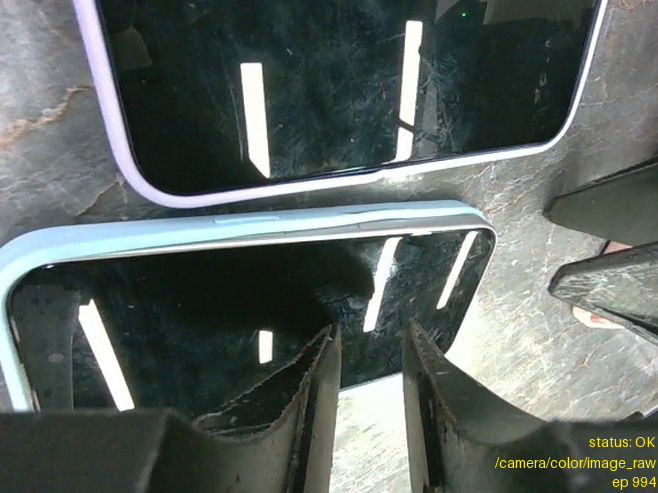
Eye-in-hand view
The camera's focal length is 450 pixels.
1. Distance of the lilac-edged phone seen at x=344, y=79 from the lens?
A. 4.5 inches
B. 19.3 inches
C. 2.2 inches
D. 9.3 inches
A. 4.5 inches
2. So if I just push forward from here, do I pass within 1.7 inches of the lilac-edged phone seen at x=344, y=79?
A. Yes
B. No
B. No
